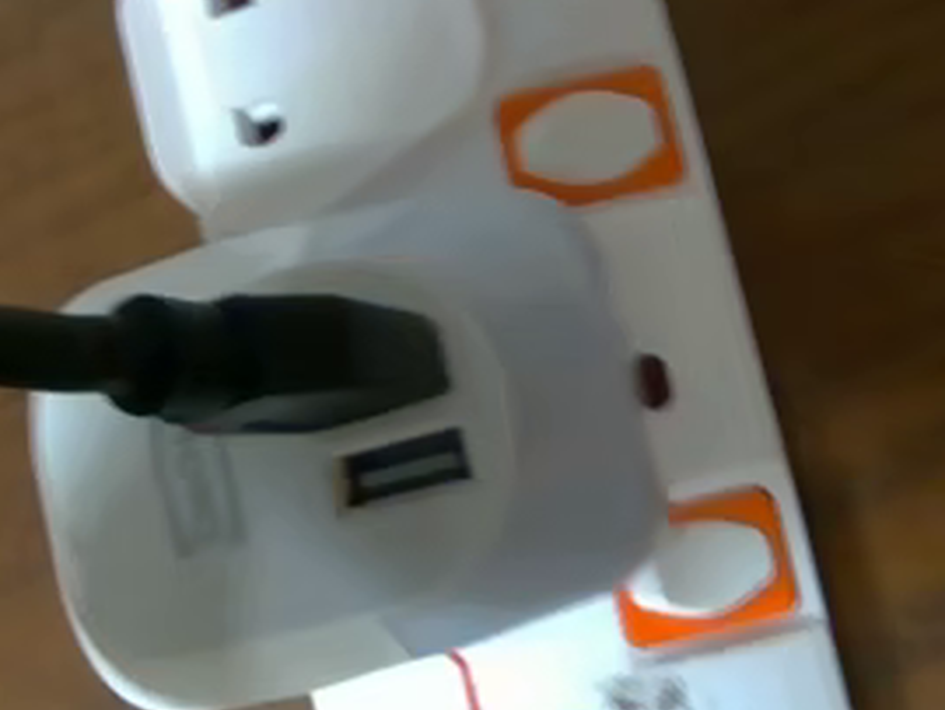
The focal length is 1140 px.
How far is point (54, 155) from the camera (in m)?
0.191
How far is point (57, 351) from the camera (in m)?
0.073
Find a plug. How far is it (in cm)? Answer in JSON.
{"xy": [285, 561], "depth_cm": 11.4}
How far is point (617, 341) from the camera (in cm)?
10.9
